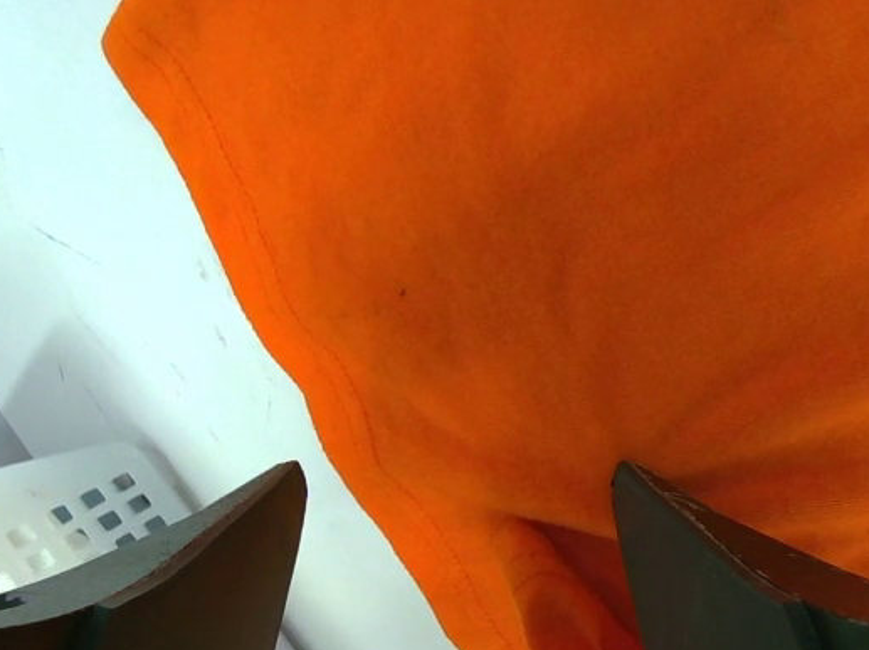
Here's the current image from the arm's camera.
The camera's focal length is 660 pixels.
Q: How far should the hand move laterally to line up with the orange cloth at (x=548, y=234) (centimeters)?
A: Right by 1.8 centimeters
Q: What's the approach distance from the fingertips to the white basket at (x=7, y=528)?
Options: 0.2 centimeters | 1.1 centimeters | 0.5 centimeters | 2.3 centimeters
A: 2.3 centimeters
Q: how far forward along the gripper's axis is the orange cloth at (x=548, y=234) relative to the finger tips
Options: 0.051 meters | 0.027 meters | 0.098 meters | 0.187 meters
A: 0.027 meters
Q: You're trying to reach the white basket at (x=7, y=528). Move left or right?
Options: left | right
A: left
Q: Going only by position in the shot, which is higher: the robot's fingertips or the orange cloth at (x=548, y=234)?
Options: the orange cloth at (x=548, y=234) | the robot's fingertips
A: the orange cloth at (x=548, y=234)
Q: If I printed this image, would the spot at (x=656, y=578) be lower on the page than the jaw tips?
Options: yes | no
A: yes
